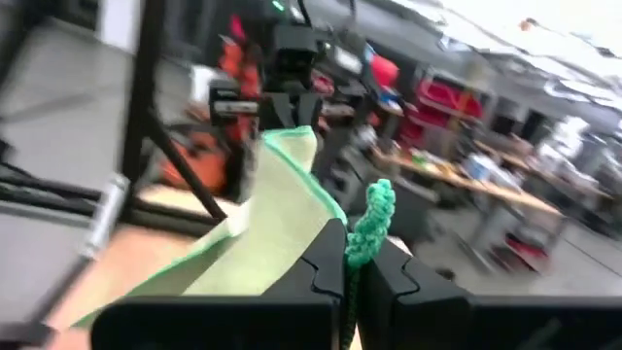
the spot at pixel x=491, y=85 depth estimate: 449 centimeters
camera depth of the spot at pixel x=540, y=279: 304 centimeters
the spot at pixel x=83, y=324 depth from viewpoint: 41 centimeters
the spot at pixel x=400, y=219 depth estimate: 220 centimeters
